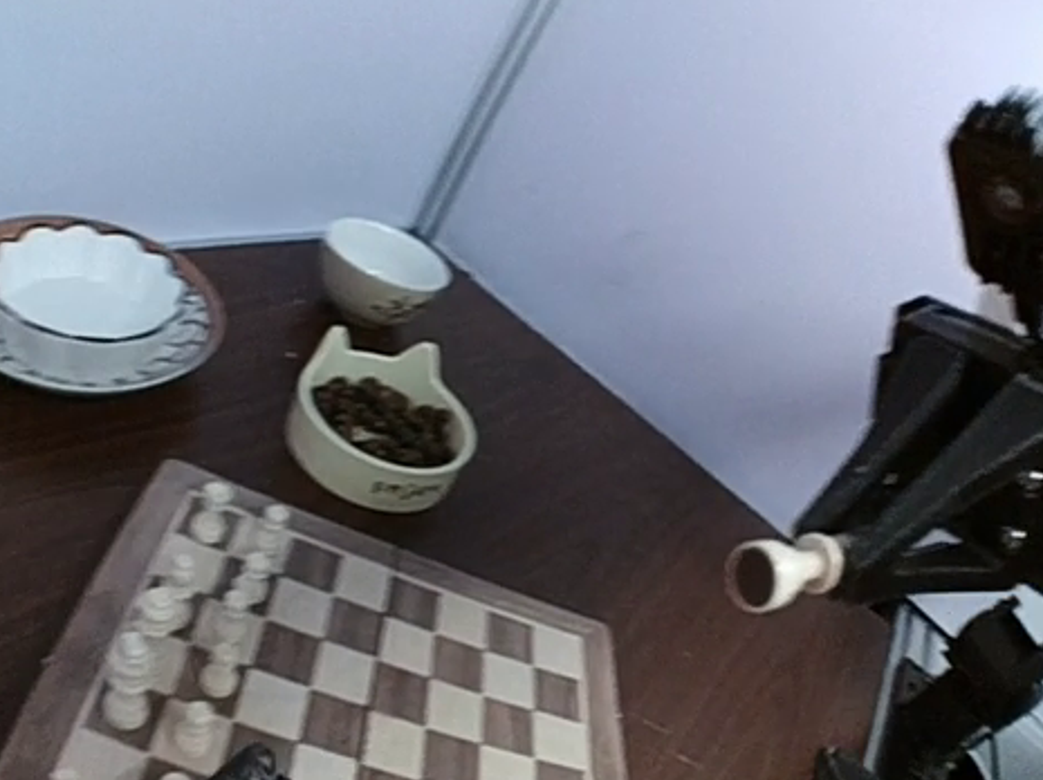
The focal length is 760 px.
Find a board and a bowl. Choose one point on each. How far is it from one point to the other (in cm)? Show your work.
Board: pixel (436, 707), depth ≈ 35.0 cm
Bowl: pixel (371, 483), depth ≈ 46.6 cm
Difference in the image plane ≈ 11.4 cm
Depth difference = 46.6 − 35.0 = 11.6 cm
Total distance = √(difference in the image plane² + depth difference²) = √(11.4² + 11.6²) = 16.3 cm
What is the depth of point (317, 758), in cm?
29.4
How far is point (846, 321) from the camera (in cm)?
71.7
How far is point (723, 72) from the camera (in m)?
0.73
